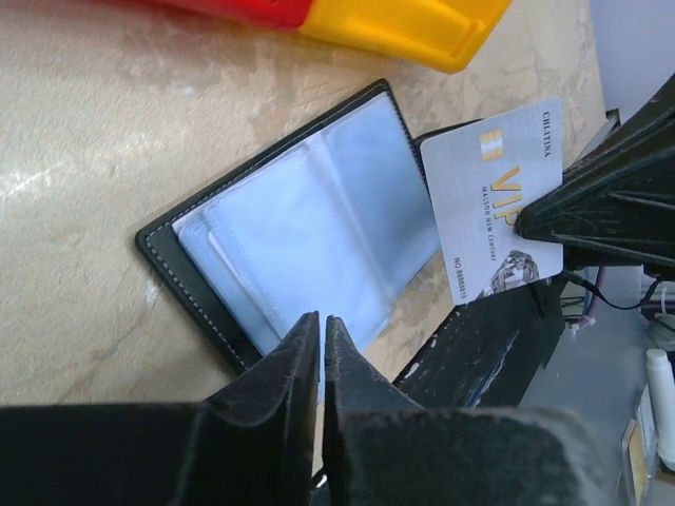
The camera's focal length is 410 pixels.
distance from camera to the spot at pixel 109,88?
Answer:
~0.134 metres
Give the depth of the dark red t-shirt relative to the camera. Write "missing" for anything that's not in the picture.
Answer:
missing
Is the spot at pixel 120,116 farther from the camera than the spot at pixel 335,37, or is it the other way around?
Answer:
the spot at pixel 335,37
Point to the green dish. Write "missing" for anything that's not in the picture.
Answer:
missing
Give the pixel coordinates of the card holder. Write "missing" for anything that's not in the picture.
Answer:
307,221
